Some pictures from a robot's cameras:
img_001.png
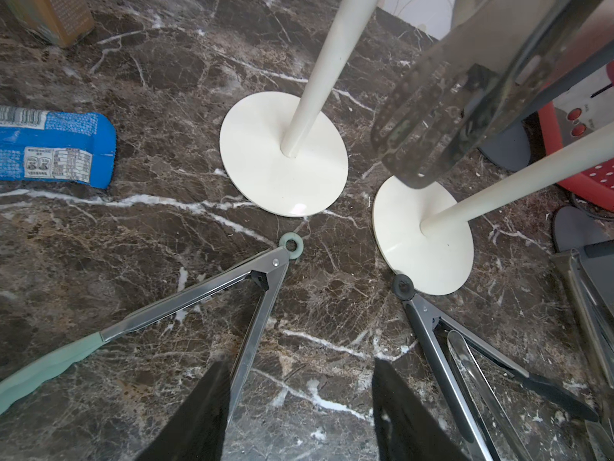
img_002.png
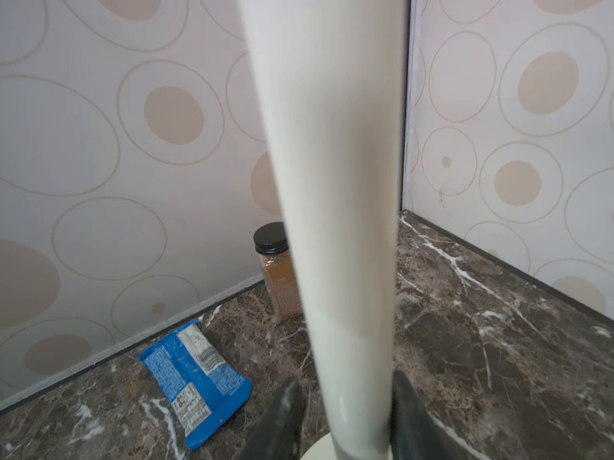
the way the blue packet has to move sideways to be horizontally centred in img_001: right.
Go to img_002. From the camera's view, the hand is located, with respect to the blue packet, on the right.
